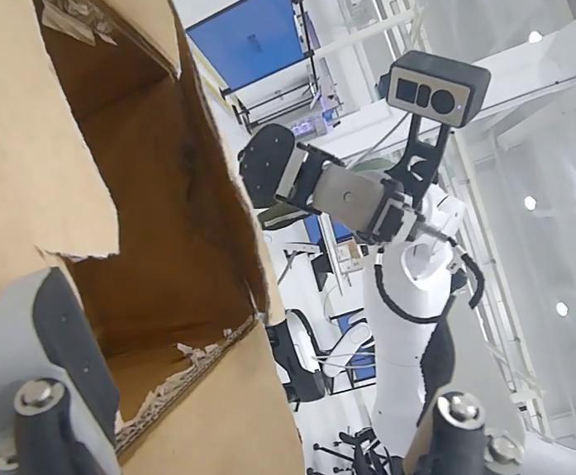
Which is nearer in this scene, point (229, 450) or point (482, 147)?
point (229, 450)

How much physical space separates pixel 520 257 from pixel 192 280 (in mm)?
6597

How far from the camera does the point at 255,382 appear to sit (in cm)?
27.5

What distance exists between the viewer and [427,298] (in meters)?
0.431

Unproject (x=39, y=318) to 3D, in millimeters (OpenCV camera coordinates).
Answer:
(-57, 18, 84)

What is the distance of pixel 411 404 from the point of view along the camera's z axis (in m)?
0.479

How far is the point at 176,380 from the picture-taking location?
199 mm

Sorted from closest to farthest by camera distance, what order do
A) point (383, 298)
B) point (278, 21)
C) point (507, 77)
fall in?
point (383, 298) → point (278, 21) → point (507, 77)

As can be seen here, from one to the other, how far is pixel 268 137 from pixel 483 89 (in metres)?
0.153

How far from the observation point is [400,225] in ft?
1.085

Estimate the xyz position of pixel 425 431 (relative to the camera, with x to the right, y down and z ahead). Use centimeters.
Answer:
(2.9, 4.1, 8.1)

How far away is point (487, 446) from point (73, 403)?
0.284ft

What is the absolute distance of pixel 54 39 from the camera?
0.264 meters

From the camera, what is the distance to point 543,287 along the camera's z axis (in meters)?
5.896

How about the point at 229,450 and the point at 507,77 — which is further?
the point at 507,77

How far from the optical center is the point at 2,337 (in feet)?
0.254

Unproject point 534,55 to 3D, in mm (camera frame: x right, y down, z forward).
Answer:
(2550, -1887, 4417)

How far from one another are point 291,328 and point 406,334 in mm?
2460

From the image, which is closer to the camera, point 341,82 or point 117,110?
point 117,110

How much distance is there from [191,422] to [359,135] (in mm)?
5599

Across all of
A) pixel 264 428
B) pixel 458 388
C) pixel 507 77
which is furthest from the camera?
pixel 507 77

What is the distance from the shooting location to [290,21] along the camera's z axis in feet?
11.538

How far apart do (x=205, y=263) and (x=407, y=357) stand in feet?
0.890
